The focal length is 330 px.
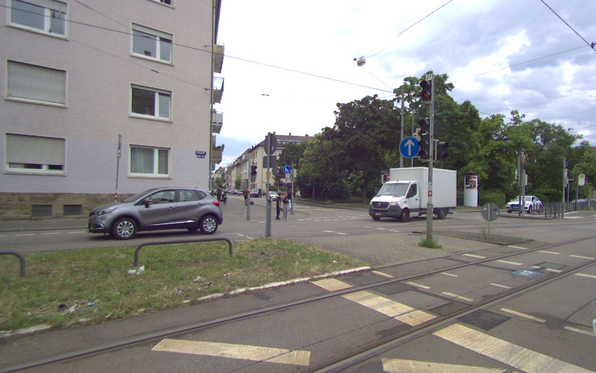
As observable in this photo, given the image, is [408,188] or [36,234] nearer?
[36,234]

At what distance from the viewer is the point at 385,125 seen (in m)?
31.8

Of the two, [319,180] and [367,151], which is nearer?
[367,151]

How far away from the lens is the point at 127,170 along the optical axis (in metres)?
16.0

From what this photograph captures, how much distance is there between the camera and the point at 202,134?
18127 millimetres

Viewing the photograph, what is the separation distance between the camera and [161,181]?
1685 cm

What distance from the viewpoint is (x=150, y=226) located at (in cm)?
999

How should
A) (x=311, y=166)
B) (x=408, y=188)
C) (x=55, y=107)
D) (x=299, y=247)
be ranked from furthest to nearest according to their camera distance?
(x=311, y=166), (x=408, y=188), (x=55, y=107), (x=299, y=247)

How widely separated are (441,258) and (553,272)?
1982 mm

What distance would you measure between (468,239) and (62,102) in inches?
675

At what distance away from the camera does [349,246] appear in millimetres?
8497

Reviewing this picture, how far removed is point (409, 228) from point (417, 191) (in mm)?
6619

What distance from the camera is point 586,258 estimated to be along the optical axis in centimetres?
797

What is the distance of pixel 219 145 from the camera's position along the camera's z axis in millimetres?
28162

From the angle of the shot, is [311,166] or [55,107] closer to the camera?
[55,107]

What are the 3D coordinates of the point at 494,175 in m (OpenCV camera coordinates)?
(26.05, -1.42, 43.55)

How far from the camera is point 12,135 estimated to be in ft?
43.8

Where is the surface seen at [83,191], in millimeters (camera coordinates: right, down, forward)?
(-9845, 213, 14786)

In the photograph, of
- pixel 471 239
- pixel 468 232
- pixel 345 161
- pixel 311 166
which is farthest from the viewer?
pixel 311 166

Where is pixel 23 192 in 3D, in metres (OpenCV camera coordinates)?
(-11.52, 0.25, 13.49)

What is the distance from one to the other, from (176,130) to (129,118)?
233 centimetres

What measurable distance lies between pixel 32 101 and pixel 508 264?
17781 mm

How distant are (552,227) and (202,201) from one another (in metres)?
15.4
